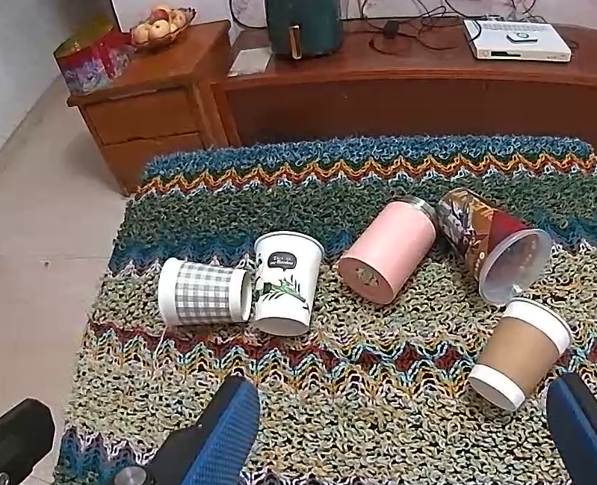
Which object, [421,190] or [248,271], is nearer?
[248,271]

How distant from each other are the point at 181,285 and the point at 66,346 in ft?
3.681

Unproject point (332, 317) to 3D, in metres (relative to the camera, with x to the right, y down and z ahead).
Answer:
(0.034, 0.077, 0.467)

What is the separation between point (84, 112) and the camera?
1.410m

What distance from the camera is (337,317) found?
467 mm

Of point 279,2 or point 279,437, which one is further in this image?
point 279,2

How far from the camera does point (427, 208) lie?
1.526 ft

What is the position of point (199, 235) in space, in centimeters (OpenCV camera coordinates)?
(-12.6, -0.9, 57.7)

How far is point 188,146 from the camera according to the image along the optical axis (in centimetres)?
149.2

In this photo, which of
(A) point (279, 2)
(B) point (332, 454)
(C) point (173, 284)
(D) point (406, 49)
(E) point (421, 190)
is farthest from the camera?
(D) point (406, 49)

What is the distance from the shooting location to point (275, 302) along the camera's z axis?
1.402ft

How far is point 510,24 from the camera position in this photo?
1331mm

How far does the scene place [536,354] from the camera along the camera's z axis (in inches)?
13.34

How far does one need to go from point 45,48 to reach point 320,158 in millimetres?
2552

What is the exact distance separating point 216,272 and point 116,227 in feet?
4.285

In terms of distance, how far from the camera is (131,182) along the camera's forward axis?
5.460 ft

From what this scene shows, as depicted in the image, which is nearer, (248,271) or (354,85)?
(248,271)

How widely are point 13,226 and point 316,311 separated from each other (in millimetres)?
1862

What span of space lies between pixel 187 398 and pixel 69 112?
2387 mm

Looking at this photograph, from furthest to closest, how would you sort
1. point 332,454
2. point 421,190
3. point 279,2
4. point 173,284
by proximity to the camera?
point 279,2 → point 421,190 → point 173,284 → point 332,454

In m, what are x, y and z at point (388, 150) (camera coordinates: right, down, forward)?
(0.120, -0.126, 0.613)

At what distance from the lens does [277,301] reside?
42.8cm

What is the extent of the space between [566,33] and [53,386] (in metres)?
2.104
